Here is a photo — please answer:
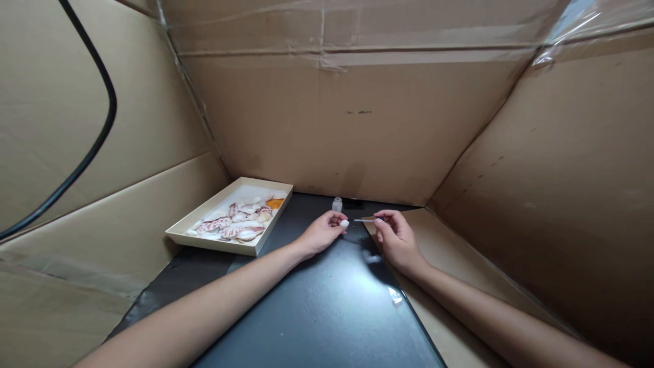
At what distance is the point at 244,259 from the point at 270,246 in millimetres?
62

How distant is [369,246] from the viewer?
33.5cm

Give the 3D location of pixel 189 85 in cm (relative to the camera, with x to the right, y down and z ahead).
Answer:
(-26.3, -25.4, 31.9)

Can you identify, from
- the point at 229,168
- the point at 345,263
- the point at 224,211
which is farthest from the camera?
the point at 229,168

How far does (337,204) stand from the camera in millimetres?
388

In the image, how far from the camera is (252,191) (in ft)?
1.562

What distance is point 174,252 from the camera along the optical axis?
0.305 m

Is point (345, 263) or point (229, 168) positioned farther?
point (229, 168)

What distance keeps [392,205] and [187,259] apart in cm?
50.5

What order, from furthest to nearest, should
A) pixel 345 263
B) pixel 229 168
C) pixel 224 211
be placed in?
1. pixel 229 168
2. pixel 224 211
3. pixel 345 263

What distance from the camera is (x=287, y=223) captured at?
1.350ft

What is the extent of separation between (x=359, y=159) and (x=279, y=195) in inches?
10.36

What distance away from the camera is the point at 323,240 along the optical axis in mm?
273

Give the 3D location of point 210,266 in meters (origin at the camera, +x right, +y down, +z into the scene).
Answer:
(-0.200, 0.197, 0.286)

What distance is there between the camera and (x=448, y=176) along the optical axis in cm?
35.7

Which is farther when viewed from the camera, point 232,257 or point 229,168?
point 229,168

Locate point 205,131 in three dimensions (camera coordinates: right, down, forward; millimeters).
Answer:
(-268, -154, 368)

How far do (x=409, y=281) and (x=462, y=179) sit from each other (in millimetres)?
272

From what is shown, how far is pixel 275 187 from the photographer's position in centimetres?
50.3

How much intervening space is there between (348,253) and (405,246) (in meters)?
0.116

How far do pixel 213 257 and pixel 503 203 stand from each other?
0.527 m

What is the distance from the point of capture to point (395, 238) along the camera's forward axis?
25.3cm
